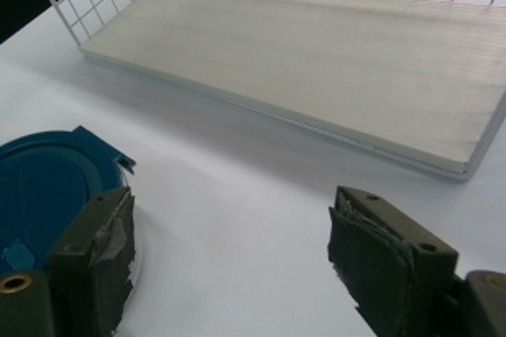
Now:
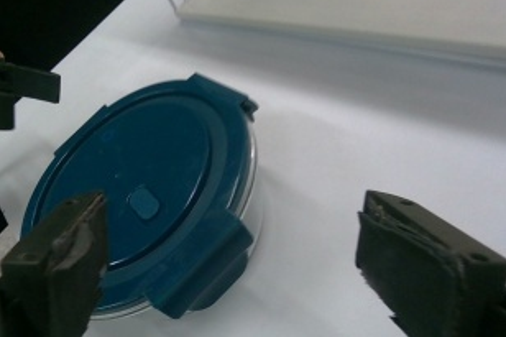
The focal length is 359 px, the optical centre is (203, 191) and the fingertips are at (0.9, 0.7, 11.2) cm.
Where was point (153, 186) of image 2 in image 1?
[30, 241]
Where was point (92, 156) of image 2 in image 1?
out of view
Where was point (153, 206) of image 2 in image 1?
[29, 261]
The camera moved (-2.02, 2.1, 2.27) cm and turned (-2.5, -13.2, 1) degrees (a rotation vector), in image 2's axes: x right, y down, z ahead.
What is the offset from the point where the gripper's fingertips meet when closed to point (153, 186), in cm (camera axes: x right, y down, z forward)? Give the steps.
Match in image 1: (30, 241)
Lens distortion: small
Without the rotation = (30, 241) rotated by (2.5, 13.2, -1) degrees = (124, 224)
Parallax in y = 224 - 186 = 38 px
Pixels from centre = 224 - 191 = 33 px
Depth = (focal length * move down - pixels from centre * move ahead) / parallax = (359 * 2.1 - 33 * 2.27) / 38 = (753.9 - 74.91) / 38 = 678.99 / 38 = 17.9 cm
Right of the camera = (x - centre x) * depth / focal length = (153 - 203) * 17.9 / 359 = -2.5 cm
Down from the camera = (y - centre y) * depth / focal length = (186 - 191) * 17.9 / 359 = -0.2 cm
Offset = (right, down, depth) - fingertips = (-2.5, -0.2, 17.9) - (0.9, 0.7, 11.2) = (-3.4, -0.9, 6.7) cm
If I closed now, would that point be between the fingertips? no
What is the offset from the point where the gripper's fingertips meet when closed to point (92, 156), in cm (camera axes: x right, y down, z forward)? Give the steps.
Match in image 1: out of view, so can't triangulate
Estimated depth ≈ 22.2 cm
Right of the camera = (x - centre x) * depth / focal length = (92 - 203) * 22.2 / 359 = -6.9 cm
Down from the camera = (y - centre y) * depth / focal length = (156 - 191) * 22.2 / 359 = -2.2 cm
Offset = (right, down, depth) - fingertips = (-6.9, -2.2, 22.2) - (0.9, 0.7, 11.2) = (-7.8, -2.9, 11.0) cm
If I closed now, would that point be between the fingertips? no
